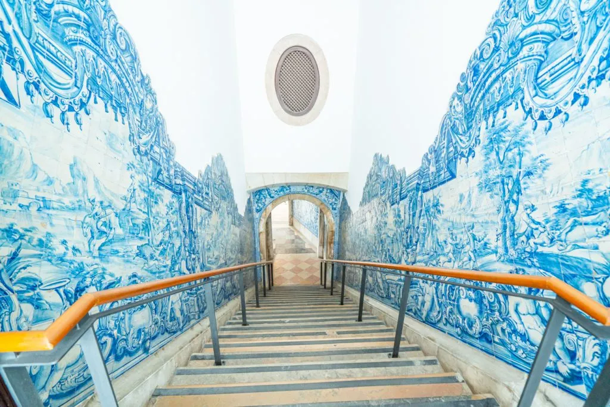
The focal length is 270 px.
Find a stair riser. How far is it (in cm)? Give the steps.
Location: (302, 375)
Edge pixels: (172, 381), (441, 370)
Apparent size = √((441 - 172)² + (381 - 370)²) = 269 px
True size ≈ 185.0 cm
Distance = focal length × true size / apparent size = 270 × 185.0 / 269 = 185.7 cm
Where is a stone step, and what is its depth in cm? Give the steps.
Location: (305, 372)
Edge pixels: (171, 381), (438, 364)
Apparent size = √((438 - 171)² + (381 - 364)²) = 268 px
True size ≈ 187.1 cm
Distance = focal length × true size / apparent size = 270 × 187.1 / 268 = 188.5 cm
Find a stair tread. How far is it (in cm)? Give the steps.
Location: (324, 384)
Edge pixels: (156, 391), (461, 376)
Apparent size = √((461 - 156)² + (391 - 376)²) = 305 px
True size ≈ 187.9 cm
Distance = focal length × true size / apparent size = 270 × 187.9 / 305 = 166.3 cm
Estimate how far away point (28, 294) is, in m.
1.341
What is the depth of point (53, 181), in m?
1.463
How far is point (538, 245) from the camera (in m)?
1.605
